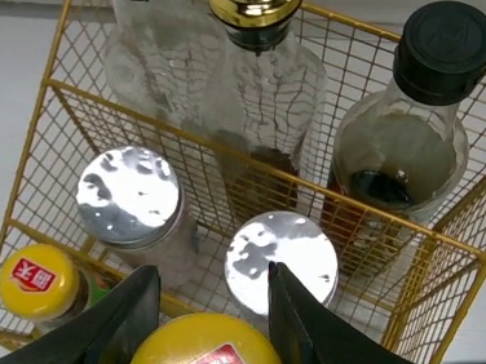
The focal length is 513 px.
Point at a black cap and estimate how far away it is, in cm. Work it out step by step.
Pixel: (443, 51)
Edge pixels: (419, 102), (465, 4)
Span in the image = √((465 - 419)² + (102 - 4)²) = 108 px
Physical span ≈ 3.6 cm
Depth = focal length × physical span / span in the image = 513 × 3.6 / 108 = 17.1 cm
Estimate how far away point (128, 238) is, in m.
0.268
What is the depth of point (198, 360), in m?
0.095
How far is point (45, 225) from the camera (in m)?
0.474
